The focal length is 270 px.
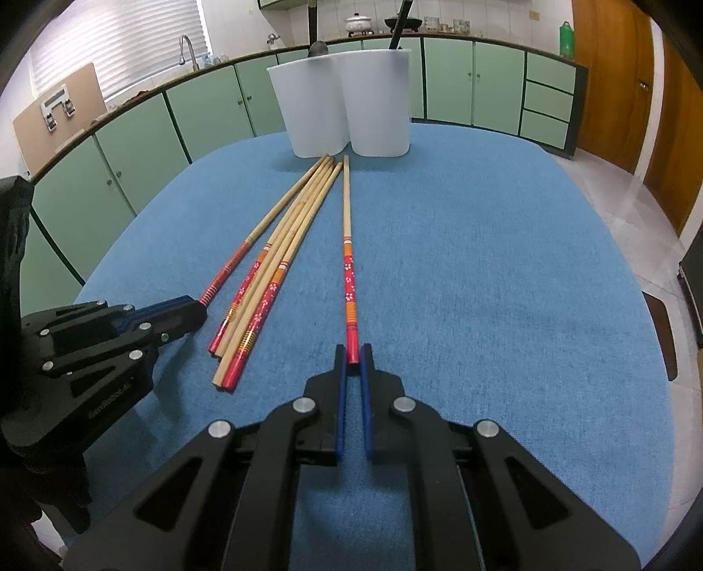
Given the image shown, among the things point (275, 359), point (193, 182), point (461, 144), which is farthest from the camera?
point (193, 182)

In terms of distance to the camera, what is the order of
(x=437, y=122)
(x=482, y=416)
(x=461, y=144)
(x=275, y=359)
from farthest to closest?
(x=437, y=122), (x=461, y=144), (x=275, y=359), (x=482, y=416)

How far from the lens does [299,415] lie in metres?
0.072

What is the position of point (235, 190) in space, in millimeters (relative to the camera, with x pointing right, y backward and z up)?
(-129, -262, 106)

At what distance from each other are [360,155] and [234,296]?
20.6 centimetres

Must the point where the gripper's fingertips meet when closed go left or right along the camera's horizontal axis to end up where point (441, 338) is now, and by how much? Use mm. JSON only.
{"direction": "right", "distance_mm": 43}

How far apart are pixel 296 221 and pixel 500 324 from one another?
15.4 centimetres

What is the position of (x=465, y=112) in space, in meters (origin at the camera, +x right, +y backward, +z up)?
(0.802, -1.512, 1.253)

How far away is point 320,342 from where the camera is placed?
13.4 cm

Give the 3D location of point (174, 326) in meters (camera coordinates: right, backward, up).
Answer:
(-0.095, -0.120, -0.021)

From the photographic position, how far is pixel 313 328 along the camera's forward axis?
139 millimetres

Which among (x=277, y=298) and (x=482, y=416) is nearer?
(x=482, y=416)

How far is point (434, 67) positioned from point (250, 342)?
2.053 meters

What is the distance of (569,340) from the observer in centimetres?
11.1

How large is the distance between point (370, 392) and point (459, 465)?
40mm

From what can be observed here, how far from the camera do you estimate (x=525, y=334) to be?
120mm

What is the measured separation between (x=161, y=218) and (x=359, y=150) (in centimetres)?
24.9

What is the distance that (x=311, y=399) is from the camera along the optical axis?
0.261ft

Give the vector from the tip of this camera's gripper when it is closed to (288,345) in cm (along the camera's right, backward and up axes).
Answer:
(-3.4, -0.6, 0.7)

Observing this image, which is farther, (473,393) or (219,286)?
(219,286)

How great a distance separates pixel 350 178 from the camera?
238mm

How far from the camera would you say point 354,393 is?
114 millimetres

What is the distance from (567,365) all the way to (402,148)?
0.817 feet

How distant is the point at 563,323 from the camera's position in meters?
0.119

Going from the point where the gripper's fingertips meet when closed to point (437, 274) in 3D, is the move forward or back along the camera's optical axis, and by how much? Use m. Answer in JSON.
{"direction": "forward", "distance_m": 0.023}

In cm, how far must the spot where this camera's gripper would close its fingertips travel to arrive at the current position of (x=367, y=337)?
1.3

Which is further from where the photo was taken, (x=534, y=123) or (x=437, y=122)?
(x=437, y=122)
